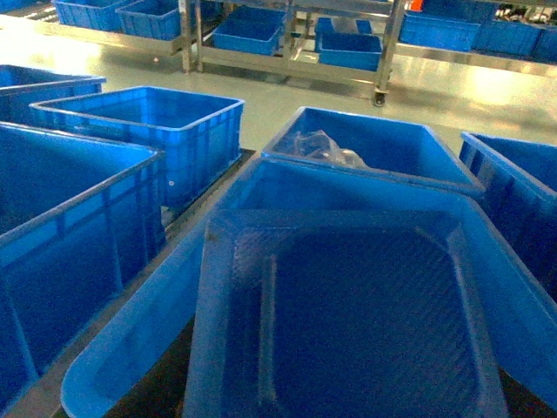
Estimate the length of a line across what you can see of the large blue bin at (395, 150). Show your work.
Actual span: about 34.7 cm
Edge pixels: (283, 128), (463, 164)
Span in pixels = sqrt((463 - 283)^2 + (164 - 128)^2) = 184 px
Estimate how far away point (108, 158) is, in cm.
53.0
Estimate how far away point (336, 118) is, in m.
0.942
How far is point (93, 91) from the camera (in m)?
1.007
